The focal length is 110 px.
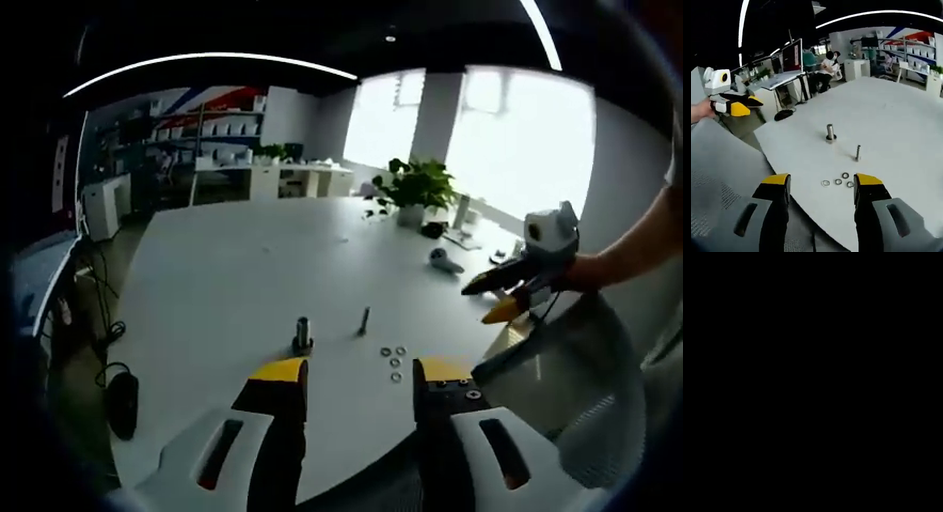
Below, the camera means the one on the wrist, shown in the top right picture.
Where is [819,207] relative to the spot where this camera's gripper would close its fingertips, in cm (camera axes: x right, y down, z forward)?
(-0.9, 12.8, 7.6)

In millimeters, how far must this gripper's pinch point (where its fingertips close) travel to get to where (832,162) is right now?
186

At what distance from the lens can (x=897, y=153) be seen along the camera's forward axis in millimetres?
271

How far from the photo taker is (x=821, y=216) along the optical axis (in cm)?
18.3

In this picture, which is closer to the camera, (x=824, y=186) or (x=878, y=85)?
(x=824, y=186)

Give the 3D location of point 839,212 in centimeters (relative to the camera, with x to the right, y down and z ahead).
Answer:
(4.9, 18.8, 18.4)

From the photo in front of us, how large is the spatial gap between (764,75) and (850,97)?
307.9 cm

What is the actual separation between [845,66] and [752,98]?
3.725 m

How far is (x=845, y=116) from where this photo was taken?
485 mm

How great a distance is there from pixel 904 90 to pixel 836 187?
855 mm

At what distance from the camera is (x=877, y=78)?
949 mm

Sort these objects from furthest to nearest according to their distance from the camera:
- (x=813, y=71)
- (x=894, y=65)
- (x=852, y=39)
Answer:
(x=852, y=39), (x=894, y=65), (x=813, y=71)

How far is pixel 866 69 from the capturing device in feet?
10.779

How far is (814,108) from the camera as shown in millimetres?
602

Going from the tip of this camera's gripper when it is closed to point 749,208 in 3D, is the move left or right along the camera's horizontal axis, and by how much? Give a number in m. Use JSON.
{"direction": "left", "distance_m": 0.057}

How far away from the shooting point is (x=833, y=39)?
4711 mm

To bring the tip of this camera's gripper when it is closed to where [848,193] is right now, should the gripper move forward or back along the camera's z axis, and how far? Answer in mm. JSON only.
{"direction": "forward", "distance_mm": 92}

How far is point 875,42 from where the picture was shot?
259.1cm

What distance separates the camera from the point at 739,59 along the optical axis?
138.55 inches

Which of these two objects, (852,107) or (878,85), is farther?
(878,85)

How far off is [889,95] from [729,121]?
412.7 centimetres

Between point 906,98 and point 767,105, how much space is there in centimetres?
202.8

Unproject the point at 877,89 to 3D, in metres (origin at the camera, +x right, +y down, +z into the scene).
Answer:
(0.443, -0.268, 0.700)

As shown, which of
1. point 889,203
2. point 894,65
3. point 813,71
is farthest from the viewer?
point 894,65

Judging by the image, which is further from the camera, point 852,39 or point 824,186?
point 852,39

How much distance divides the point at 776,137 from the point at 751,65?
16.692ft

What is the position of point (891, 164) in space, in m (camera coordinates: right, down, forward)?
(0.209, 0.108, 0.247)
